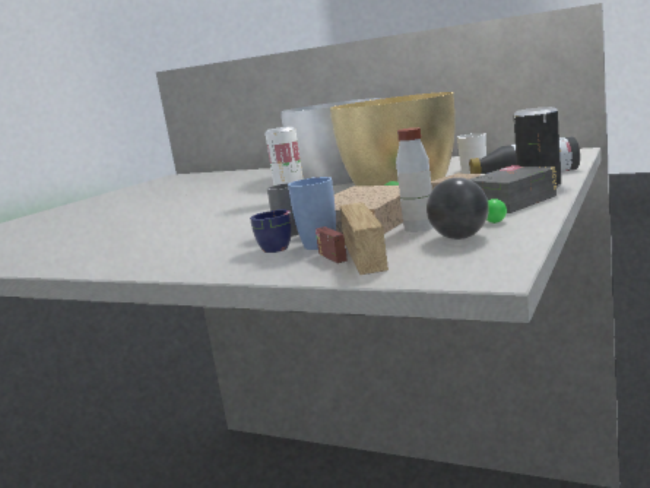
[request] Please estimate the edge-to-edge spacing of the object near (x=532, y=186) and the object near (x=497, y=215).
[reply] 3.1 centimetres
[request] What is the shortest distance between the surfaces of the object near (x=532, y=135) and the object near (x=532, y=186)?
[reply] 1.0 centimetres
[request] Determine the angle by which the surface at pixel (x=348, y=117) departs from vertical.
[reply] 1 deg
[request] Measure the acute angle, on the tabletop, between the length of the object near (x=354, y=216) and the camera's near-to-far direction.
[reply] 3 deg
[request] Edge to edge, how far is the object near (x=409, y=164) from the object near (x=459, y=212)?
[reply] 2.8 centimetres
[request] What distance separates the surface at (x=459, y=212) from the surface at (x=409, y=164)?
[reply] 11.3 centimetres
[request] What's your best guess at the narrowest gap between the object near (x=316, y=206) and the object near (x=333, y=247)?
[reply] 1.5 centimetres
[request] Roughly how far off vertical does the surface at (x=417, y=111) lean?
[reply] 1 deg
